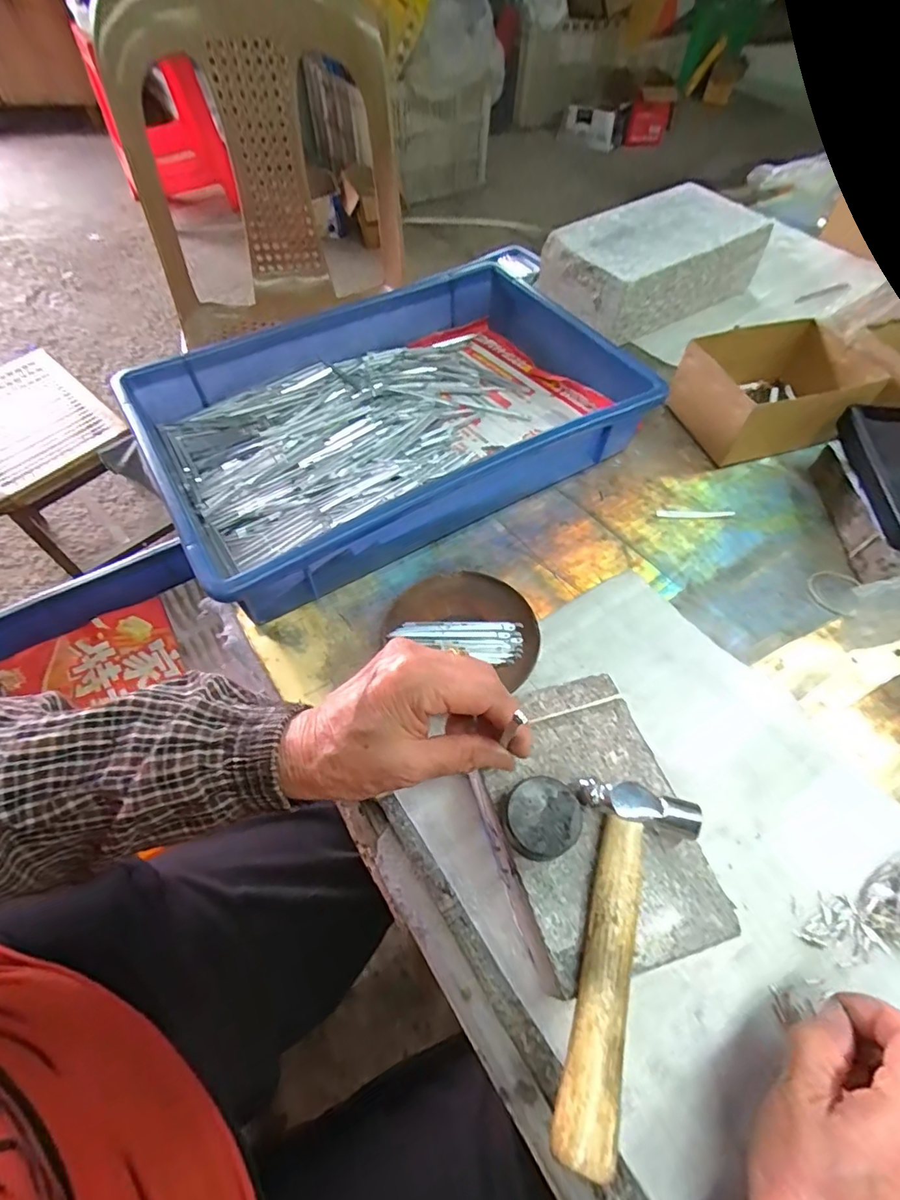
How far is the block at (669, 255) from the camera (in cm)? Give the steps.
Opposite edges: (549, 299), (770, 221)
Actual size ~ 29.3 cm
Apparent size = sqrt((770 - 549)**2 + (299 - 221)**2) = 234 px
Focal length ~ 520 px
Distance = focal length * actual size / apparent size = 520 * 29.3 / 234 = 65.1 cm
